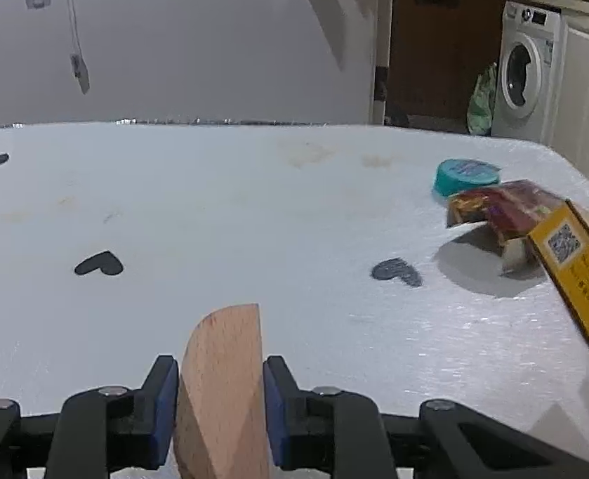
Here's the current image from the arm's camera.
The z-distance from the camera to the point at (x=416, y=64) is 299 cm.
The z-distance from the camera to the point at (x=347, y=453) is 8 cm.
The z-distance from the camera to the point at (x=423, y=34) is 290 cm.
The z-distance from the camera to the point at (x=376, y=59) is 98 cm.
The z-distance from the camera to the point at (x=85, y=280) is 26 cm.
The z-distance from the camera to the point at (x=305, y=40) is 95 cm.
